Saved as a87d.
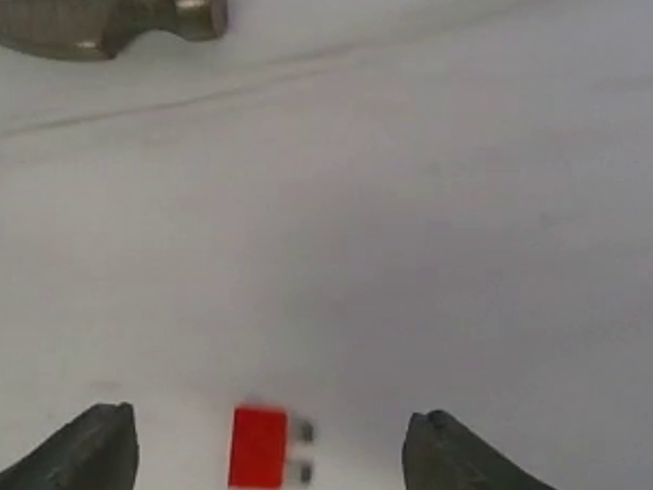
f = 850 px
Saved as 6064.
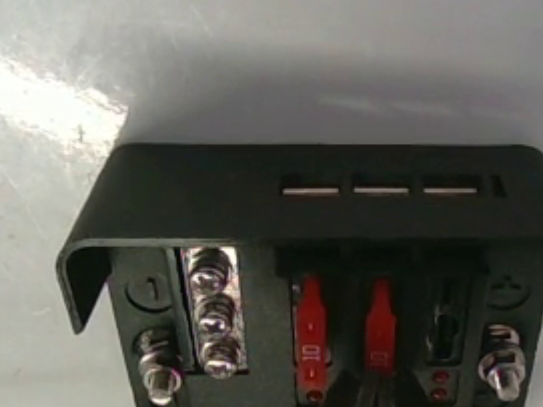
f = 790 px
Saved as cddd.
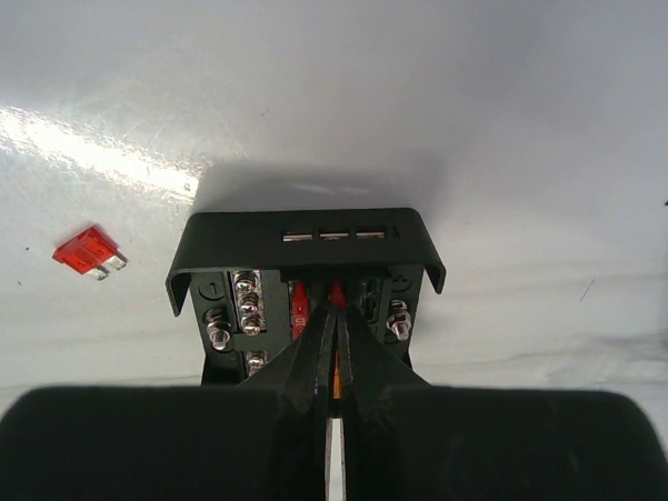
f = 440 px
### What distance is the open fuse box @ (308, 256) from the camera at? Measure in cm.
Around 13.9 cm

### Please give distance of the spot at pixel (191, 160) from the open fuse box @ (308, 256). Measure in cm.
Around 5.0 cm

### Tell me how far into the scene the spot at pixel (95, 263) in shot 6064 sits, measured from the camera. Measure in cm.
Around 14.3 cm

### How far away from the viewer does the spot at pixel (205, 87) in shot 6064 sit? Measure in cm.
Around 14.8 cm

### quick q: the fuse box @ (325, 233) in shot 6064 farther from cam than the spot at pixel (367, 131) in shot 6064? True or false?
False

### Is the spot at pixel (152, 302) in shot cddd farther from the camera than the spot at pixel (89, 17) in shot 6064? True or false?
True

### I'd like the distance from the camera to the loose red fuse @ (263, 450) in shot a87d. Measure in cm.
Around 19.2 cm

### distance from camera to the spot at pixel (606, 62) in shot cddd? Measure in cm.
Around 13.5 cm

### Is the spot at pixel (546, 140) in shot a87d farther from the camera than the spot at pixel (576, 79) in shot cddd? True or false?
True

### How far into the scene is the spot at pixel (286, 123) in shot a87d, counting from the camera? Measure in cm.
Around 20.9 cm

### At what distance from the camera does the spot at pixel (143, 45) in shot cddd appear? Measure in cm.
Around 12.3 cm

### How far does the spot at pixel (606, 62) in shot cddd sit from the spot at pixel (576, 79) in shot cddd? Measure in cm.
Around 1.0 cm

